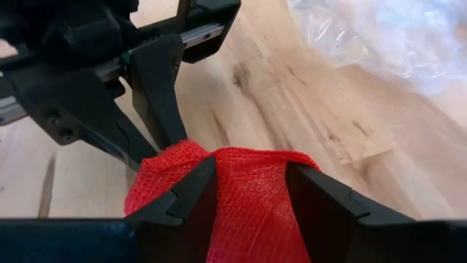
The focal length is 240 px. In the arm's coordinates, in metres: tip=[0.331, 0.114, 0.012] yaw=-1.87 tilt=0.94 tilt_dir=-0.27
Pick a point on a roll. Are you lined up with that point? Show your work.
Roll: at (244, 193)
Where the gripper would land if lowered straight down: (255, 170)
Gap right in the picture ≈ -0.006 m
Gap up in the picture ≈ -0.012 m
Picture right, in the arm's axes = (cos(yaw), sin(yaw)) = (cos(-1.87), sin(-1.87)) = (-0.295, -0.956)
Picture up, in the arm's axes = (-sin(yaw), cos(yaw)) = (0.956, -0.295)
Move = gap right × picture right + gap up × picture up = -0.006 × (-0.295, -0.956) + (-0.012) × (0.956, -0.295) = (-0.010, 0.009) m
Target = tip + move = (0.331, 0.114) + (-0.010, 0.009) = (0.321, 0.123) m
Distance to move = √((-0.010)² + 0.009²) = 0.013 m
Lined up (within 0.02 m)? 0.013 < 0.02, so yes
